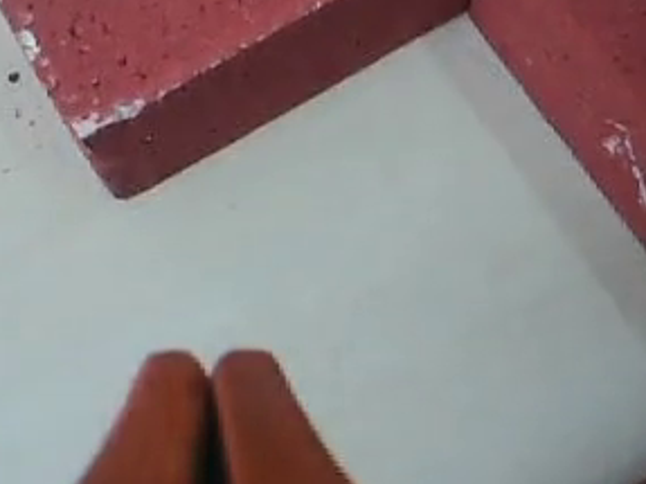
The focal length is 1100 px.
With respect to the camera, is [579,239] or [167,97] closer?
[167,97]

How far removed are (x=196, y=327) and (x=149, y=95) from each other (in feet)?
0.22

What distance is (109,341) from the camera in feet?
0.93

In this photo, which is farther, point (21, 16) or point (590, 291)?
point (590, 291)

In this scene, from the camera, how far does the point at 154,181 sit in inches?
11.49

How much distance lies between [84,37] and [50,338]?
8.1 centimetres

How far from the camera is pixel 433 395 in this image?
0.28m

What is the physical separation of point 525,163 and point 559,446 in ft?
0.24

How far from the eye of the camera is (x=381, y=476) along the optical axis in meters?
0.28

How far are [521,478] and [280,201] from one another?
89 millimetres

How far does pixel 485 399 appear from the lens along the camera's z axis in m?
0.28

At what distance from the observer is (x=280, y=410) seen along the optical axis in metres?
0.10

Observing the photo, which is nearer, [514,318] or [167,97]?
[167,97]

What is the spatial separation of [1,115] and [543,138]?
14.8 cm

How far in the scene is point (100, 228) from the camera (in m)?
0.29

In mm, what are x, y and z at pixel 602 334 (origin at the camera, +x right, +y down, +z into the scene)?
(68, 22, 286)

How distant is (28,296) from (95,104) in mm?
65

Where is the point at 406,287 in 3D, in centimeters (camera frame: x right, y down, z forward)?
(2.1, 1.1, 28.9)

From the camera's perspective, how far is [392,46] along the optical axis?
302 mm

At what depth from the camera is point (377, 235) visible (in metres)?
0.29

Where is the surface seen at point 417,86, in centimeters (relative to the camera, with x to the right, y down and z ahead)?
(2.6, -4.2, 30.4)
